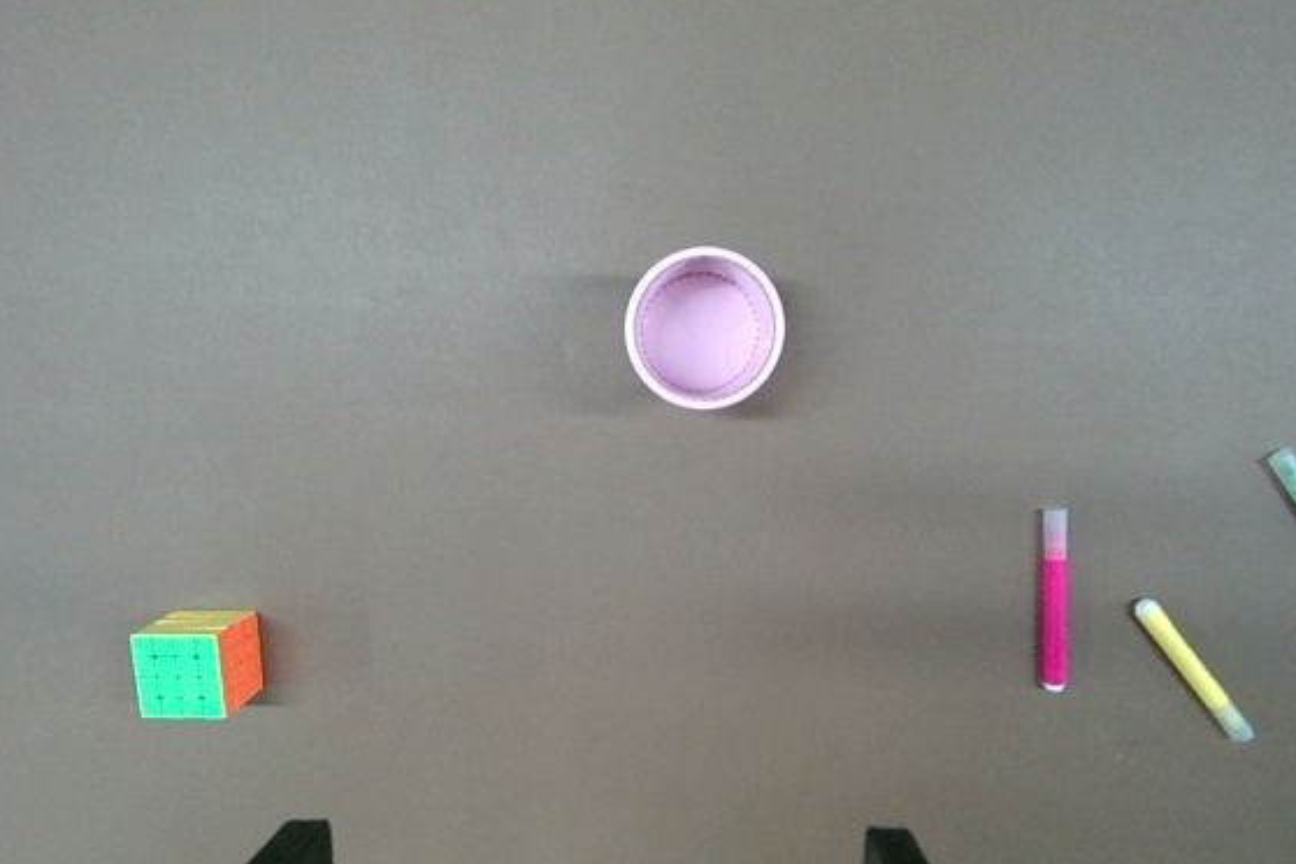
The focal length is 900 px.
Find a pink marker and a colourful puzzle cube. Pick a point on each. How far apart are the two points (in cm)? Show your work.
Pink marker: pixel (1053, 519), depth ≈ 62.1 cm
Colourful puzzle cube: pixel (196, 660), depth ≈ 59.8 cm
Difference in the image plane ≈ 58.9 cm
Depth difference = 62.1 - 59.8 = 2.3 cm
Distance = sqrt(difference in the image plane^2 + depth difference^2) = sqrt(58.9^2 + 2.3^2) = 58.9 cm
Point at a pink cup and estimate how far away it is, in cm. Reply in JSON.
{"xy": [707, 324], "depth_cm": 59.8}
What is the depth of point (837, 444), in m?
0.618
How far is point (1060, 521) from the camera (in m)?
0.620
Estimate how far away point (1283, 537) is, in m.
0.623
